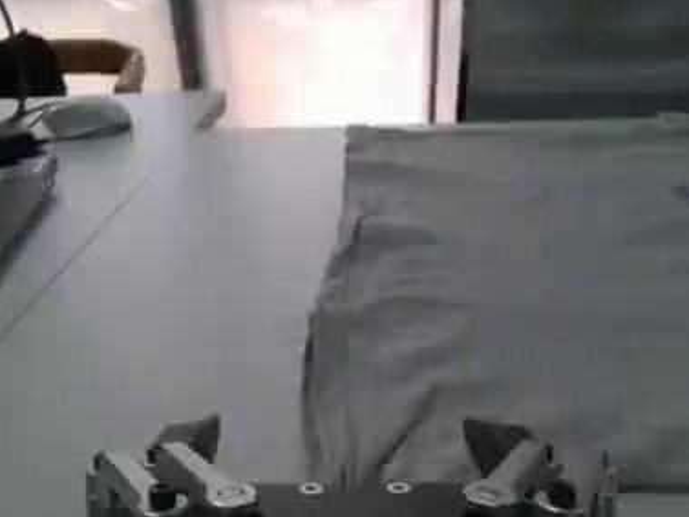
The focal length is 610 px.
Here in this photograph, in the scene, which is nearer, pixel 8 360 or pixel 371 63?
pixel 8 360

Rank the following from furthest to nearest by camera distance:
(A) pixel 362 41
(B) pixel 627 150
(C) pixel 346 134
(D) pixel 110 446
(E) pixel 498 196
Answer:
1. (A) pixel 362 41
2. (C) pixel 346 134
3. (B) pixel 627 150
4. (E) pixel 498 196
5. (D) pixel 110 446

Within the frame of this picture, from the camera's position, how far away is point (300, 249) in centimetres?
41.6

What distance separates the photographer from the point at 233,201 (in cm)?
49.4

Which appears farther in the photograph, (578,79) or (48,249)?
(578,79)

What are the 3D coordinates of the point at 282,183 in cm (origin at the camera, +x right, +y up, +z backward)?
(-5.5, 6.5, -52.8)

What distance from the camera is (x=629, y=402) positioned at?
0.270 meters

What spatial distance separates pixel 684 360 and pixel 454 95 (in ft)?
2.795

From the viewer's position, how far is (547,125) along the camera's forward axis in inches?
25.47

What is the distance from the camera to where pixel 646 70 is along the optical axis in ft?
3.700

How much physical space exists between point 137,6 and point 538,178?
1575 millimetres

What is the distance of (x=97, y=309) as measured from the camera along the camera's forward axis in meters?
0.353

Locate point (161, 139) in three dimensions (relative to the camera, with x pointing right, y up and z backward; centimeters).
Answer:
(-20.3, 13.1, -66.2)

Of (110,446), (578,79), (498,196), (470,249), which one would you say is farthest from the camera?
(578,79)

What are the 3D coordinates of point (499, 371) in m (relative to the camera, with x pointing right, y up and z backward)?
(0.074, -0.055, -0.292)

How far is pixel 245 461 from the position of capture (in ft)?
0.805

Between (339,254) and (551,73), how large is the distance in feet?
2.900

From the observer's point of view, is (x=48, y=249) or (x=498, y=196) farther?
(x=498, y=196)

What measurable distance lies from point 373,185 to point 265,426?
0.291 meters

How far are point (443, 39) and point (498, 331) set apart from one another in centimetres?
122.4

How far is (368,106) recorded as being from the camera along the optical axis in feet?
5.932

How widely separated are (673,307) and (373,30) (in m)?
1.527

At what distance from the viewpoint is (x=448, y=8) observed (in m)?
1.201
